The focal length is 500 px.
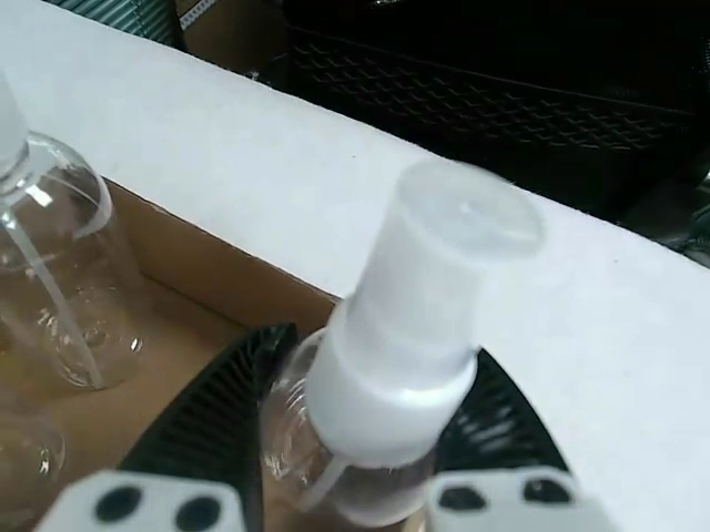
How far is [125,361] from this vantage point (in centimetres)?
18.2

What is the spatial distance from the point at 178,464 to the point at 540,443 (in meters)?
0.06

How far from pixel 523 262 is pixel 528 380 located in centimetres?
5.7

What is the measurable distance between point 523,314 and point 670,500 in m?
0.09

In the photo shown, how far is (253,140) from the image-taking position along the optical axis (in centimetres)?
25.0

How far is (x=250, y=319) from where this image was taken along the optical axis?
0.640 ft

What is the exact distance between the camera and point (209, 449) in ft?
0.28

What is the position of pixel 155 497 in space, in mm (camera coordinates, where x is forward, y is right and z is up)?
(73, -28, -34)

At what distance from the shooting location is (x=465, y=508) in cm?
7.3

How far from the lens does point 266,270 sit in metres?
0.17

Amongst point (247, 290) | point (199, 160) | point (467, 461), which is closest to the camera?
point (467, 461)

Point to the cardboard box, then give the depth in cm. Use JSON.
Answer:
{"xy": [211, 278], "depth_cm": 18.8}

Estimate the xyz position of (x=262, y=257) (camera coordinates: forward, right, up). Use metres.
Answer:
(0.219, -0.038, 0.000)

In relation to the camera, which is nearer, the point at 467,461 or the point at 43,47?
the point at 467,461

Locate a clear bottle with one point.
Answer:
(333, 454)

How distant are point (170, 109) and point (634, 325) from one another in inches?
9.60

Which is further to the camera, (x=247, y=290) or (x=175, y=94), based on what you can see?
(x=175, y=94)

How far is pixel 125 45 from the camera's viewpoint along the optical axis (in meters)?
0.27

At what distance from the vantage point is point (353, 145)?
25.8 centimetres
